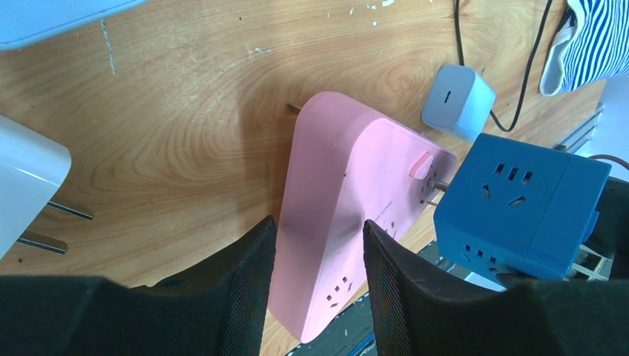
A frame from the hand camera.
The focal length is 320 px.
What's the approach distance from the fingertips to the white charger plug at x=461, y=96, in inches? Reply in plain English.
The forward offset of the white charger plug at x=461, y=96 from the gripper's fingertips along the tool axis is 3.6 inches.

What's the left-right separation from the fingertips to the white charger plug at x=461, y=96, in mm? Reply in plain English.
The left/right gap between the gripper fingers and the white charger plug at x=461, y=96 measures 90 millimeters right.

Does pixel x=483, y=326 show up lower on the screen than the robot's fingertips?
Yes.

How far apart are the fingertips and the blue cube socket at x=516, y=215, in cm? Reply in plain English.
The distance from the fingertips to the blue cube socket at x=516, y=215 is 9.1 centimeters.

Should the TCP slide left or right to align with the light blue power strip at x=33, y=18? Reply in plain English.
With the gripper as reference, the light blue power strip at x=33, y=18 sits to the left.

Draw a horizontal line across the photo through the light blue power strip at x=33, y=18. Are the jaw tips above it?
No.

